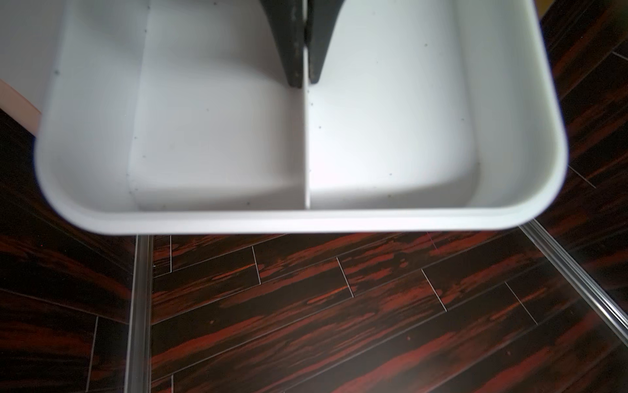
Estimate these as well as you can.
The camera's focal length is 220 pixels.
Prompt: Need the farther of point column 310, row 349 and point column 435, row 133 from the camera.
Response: Point column 310, row 349 is the more distant one.

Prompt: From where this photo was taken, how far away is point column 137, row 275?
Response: Roughly 562 mm.

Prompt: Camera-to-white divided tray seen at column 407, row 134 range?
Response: Approximately 95 mm.

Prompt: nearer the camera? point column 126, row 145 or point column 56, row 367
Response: Point column 126, row 145 is closer to the camera.

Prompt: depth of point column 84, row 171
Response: Its depth is about 74 mm.

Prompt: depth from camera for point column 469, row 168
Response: Somewhere near 86 mm.

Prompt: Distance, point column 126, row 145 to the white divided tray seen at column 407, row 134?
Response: Looks like 119 mm.

